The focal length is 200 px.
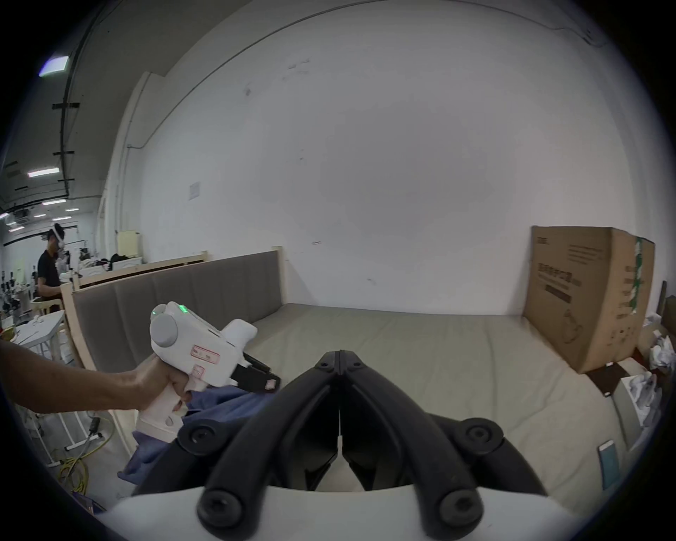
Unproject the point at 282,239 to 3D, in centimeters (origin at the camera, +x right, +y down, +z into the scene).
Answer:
(-36.6, -20.5, 127.8)

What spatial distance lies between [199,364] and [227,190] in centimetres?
162.2

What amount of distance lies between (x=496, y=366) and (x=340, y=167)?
3.948 feet

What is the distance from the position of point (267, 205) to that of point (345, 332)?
0.99 m

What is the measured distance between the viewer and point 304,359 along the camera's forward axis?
26.12 inches

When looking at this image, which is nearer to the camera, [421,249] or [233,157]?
[421,249]

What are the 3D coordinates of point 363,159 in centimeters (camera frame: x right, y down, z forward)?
(14.1, -62.4, 100.2)

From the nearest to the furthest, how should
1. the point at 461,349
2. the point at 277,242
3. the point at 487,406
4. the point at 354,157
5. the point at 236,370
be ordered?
the point at 236,370, the point at 487,406, the point at 461,349, the point at 354,157, the point at 277,242

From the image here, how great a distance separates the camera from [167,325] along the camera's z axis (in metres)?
0.17

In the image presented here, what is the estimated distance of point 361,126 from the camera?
963 millimetres

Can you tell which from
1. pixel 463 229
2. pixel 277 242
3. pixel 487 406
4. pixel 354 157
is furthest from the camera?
pixel 277 242

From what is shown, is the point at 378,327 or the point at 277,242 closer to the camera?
the point at 378,327

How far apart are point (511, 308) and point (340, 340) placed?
0.98 m

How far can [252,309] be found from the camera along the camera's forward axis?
1009 mm

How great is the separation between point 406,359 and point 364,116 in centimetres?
126.0

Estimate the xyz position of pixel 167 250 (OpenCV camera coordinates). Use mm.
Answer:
(-2235, -262, 1983)

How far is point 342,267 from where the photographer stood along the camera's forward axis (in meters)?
1.16

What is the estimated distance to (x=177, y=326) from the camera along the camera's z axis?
175 millimetres

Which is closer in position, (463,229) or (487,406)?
(487,406)

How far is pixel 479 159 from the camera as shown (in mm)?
770

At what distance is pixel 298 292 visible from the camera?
51.19 inches

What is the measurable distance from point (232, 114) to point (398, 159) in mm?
1558

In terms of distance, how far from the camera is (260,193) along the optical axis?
4.222 ft
